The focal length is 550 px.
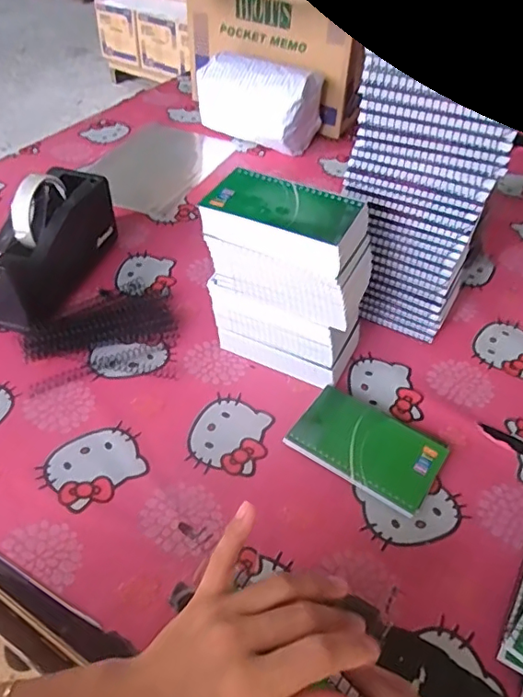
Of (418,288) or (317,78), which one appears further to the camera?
(317,78)

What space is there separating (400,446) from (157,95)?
3.017 ft

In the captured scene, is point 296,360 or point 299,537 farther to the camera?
point 296,360

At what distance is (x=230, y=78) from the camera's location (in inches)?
34.80

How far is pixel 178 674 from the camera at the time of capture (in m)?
0.286

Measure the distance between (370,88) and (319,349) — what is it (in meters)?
0.238

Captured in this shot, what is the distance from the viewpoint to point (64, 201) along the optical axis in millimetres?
630

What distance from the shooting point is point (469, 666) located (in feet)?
1.280

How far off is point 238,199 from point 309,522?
0.942 feet

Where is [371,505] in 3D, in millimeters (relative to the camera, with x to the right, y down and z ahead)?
(95, 136, 474)

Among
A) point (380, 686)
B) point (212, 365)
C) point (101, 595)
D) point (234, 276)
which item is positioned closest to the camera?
point (380, 686)

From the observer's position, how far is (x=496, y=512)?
476mm

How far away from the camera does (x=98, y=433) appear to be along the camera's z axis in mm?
514

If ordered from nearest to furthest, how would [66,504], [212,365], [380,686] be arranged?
[380,686] → [66,504] → [212,365]

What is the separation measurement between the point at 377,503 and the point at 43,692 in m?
0.285

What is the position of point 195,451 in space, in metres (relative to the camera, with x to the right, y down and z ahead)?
(-0.061, 0.095, 0.503)

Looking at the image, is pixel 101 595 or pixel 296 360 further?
pixel 296 360

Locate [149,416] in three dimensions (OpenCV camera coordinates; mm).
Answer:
(-108, 65, 529)

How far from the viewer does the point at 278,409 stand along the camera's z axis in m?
0.544

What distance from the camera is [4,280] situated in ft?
1.828

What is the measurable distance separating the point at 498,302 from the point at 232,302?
347 mm

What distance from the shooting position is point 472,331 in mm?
639

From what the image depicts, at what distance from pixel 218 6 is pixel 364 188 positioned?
0.604 metres
